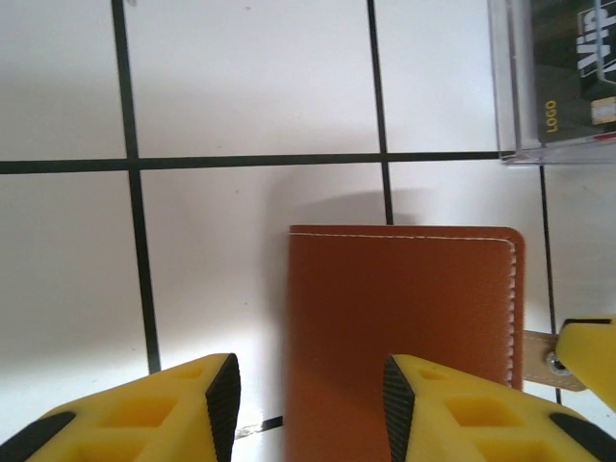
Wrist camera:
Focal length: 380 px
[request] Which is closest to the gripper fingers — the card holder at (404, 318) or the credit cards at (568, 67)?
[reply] card holder
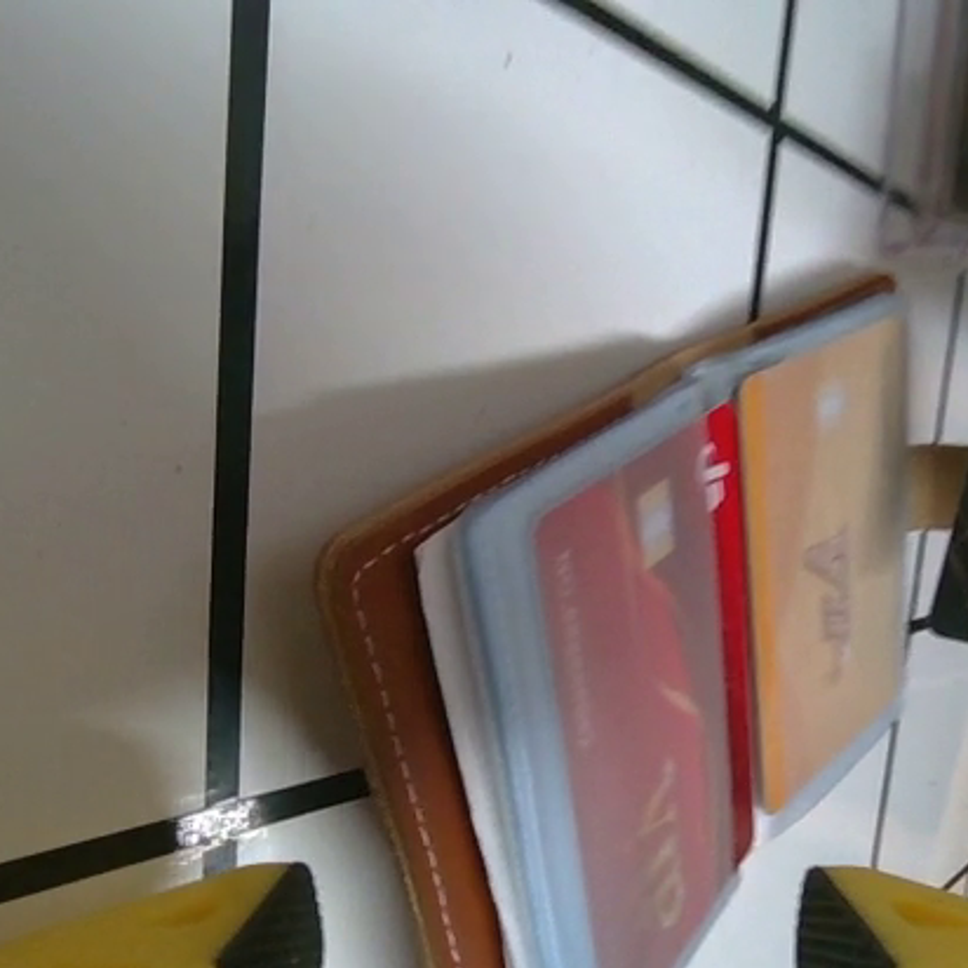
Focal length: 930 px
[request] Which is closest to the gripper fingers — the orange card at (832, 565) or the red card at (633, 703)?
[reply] red card
